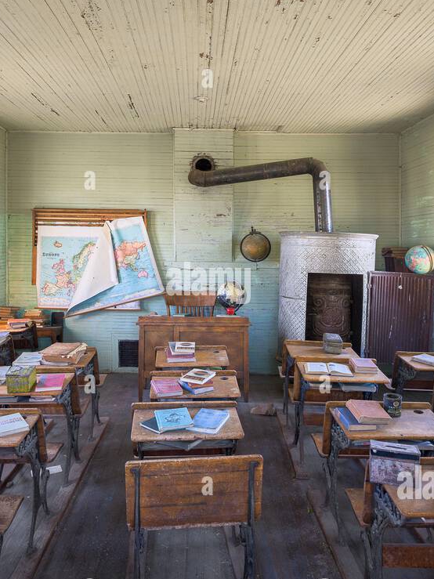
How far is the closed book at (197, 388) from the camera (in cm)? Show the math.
Endpoints: (181, 386), (214, 388)
Real size ≈ 27.0 cm
Apparent size = √((214 - 181)² + (388 - 386)²) = 33 px
Focal length ≈ 510 px
Distance = focal length × real size / apparent size = 510 × 27.0 / 33 = 417.3 cm
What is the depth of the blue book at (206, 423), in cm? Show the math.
Endpoints: (192, 419), (228, 420)
Real size ≈ 24.4 cm
Apparent size = √((228 - 192)² + (420 - 419)²) = 36 px
Distance = focal length × real size / apparent size = 510 × 24.4 / 36 = 345.7 cm
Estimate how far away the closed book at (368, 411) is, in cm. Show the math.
Endpoints: (345, 403), (390, 420)
Real size ≈ 32.9 cm
Apparent size = √((390 - 345)² + (420 - 403)²) = 48 px
Distance = focal length × real size / apparent size = 510 × 32.9 / 48 = 349.6 cm
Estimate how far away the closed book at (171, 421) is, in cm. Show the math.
Endpoints: (156, 422), (191, 416)
Real size ≈ 24.0 cm
Apparent size = √((191 - 156)² + (422 - 416)²) = 36 px
Distance = focal length × real size / apparent size = 510 × 24.0 / 36 = 340.0 cm
